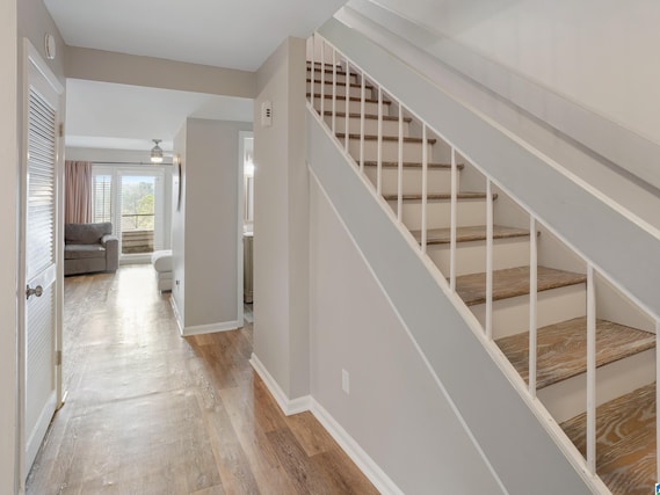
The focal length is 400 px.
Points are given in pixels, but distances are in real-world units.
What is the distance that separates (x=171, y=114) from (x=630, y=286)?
152 inches

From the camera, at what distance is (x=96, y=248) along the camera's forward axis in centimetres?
718

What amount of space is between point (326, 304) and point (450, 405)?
1037 millimetres

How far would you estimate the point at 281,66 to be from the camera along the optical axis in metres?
2.57

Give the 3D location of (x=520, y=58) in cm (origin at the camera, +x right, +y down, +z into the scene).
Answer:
(103, -103, 222)

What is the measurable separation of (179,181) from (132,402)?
2.50 metres

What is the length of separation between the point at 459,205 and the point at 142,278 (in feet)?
20.0

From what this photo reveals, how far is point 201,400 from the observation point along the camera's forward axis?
105 inches

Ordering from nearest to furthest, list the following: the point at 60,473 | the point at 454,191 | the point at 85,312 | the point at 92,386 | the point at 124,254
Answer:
the point at 454,191 < the point at 60,473 < the point at 92,386 < the point at 85,312 < the point at 124,254

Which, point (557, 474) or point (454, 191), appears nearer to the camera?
point (557, 474)

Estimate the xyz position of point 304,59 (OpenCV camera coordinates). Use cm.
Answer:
(-16, -118, 250)

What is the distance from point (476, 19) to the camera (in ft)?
8.06

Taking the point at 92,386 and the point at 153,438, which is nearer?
the point at 153,438

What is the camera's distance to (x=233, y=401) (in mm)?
2671

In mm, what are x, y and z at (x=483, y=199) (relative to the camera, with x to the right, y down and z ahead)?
(872, -272, 2320)

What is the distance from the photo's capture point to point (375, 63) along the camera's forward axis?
1876 millimetres

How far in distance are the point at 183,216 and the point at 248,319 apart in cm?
137

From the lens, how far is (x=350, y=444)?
84.0 inches

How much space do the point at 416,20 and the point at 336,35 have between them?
89cm

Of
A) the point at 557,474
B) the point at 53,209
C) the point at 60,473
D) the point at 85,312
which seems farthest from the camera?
the point at 85,312

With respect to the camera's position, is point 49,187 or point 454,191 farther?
point 49,187

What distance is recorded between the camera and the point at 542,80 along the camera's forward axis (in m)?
2.11

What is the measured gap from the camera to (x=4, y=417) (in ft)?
5.22
